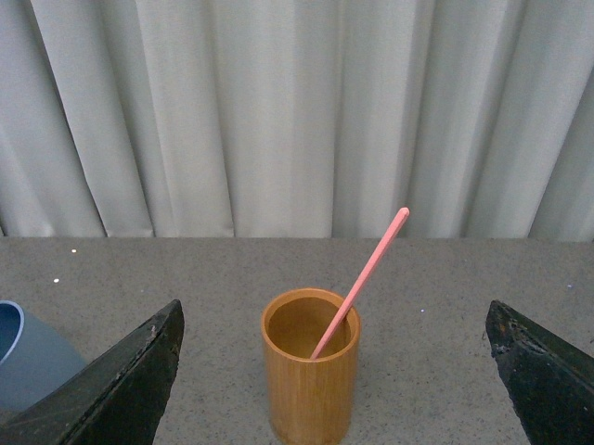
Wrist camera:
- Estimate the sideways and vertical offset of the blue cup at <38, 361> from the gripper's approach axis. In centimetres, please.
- Left: 23.4 centimetres and down: 19.1 centimetres.
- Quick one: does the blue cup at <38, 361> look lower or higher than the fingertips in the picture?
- Lower.
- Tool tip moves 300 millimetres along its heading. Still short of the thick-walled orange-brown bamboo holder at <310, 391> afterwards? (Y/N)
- N.
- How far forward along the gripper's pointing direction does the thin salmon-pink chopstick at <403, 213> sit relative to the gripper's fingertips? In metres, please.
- Approx. 0.177 metres.
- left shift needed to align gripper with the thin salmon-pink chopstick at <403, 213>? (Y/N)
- N.
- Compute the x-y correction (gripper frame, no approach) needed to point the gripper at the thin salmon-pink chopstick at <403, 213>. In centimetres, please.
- Right: 7.3 centimetres and down: 6.4 centimetres.
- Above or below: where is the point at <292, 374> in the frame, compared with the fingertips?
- Below.
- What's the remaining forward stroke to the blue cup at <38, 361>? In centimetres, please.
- Approx. 14.0 centimetres.
